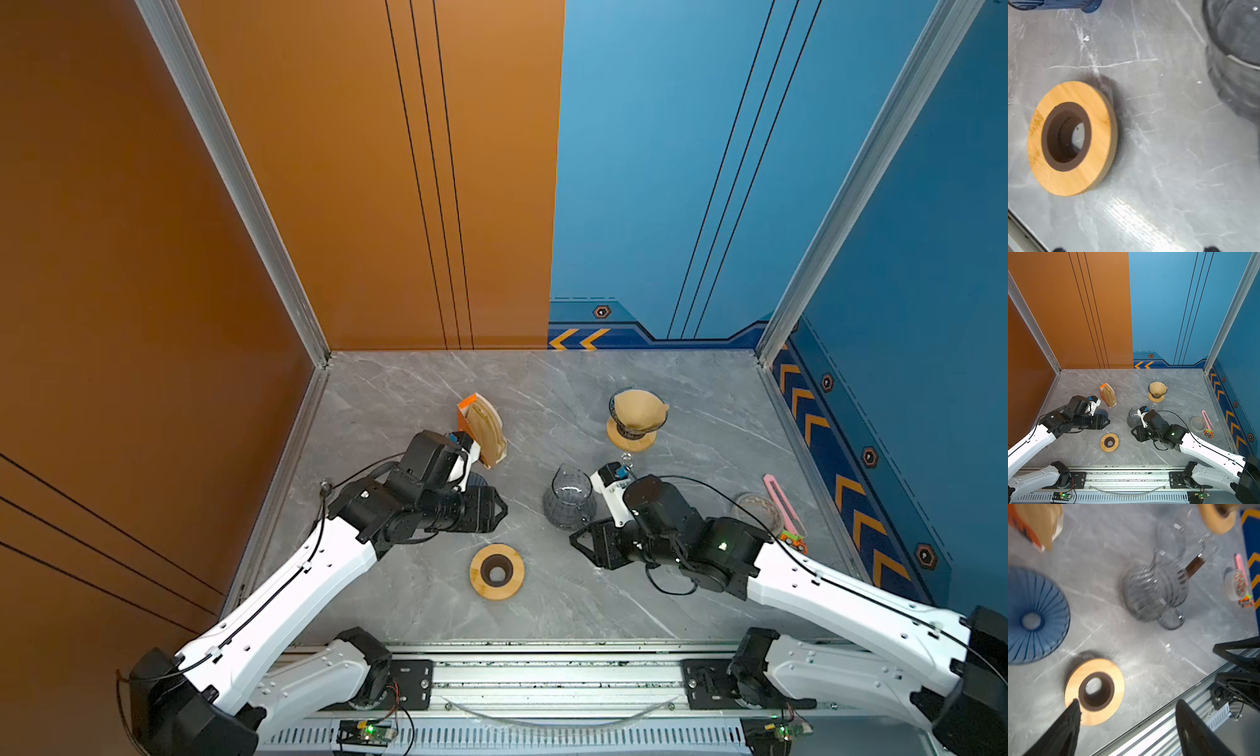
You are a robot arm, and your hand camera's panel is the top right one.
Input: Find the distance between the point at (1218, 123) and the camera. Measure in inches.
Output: ~9.0 inches
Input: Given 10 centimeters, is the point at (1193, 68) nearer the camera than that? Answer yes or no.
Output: no
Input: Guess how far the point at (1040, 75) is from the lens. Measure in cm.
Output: ~33.3 centimeters
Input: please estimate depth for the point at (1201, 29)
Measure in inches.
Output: ~9.6 inches
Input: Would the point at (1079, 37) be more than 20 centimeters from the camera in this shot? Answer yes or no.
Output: yes
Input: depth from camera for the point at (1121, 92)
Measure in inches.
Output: ~10.9 inches
